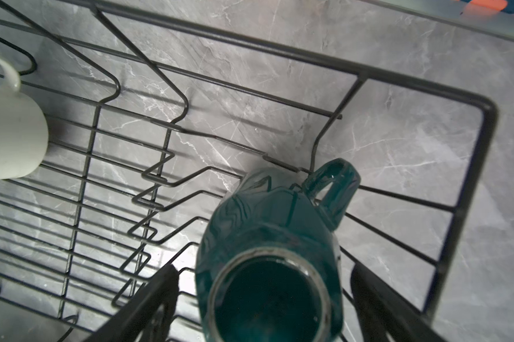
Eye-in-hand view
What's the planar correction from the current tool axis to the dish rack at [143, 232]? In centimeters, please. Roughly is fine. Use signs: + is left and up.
[13, -8]
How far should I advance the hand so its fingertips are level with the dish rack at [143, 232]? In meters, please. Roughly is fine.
0.10
